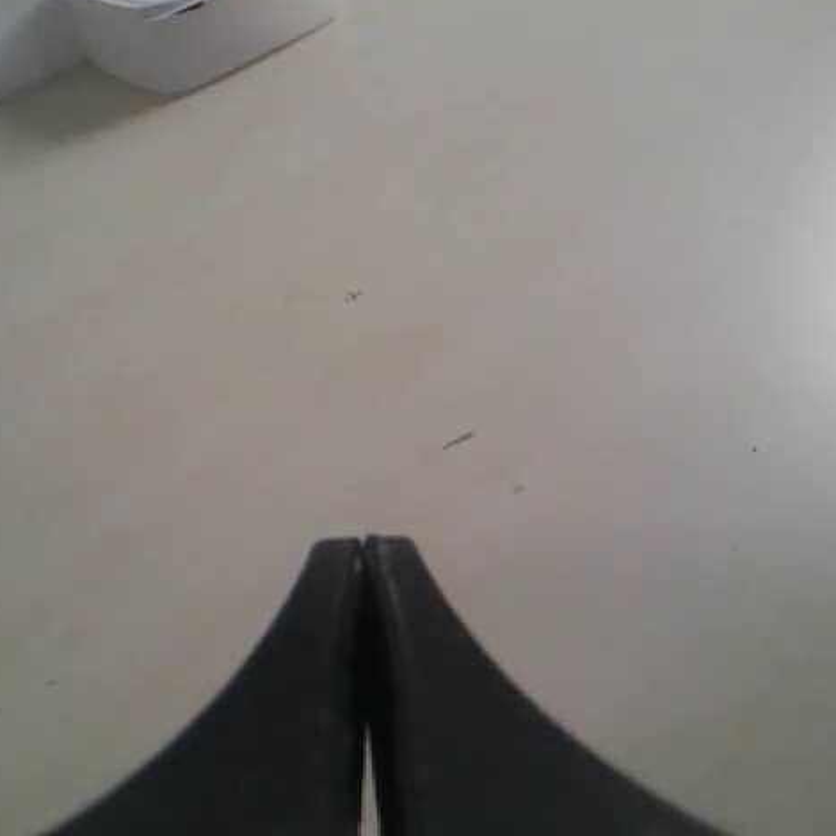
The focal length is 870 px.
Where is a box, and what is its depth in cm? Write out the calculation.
Position in the image: (198, 16)
Edge pixels: (79, 38), (301, 38)
Apparent size = 301 - 79 = 222 px
Physical size ~ 16.0 cm
Distance = focal length * physical size / apparent size = 870 * 16.0 / 222 = 62.7 cm
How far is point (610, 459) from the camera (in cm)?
31.8
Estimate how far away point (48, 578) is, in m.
0.317
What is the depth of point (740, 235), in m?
0.401
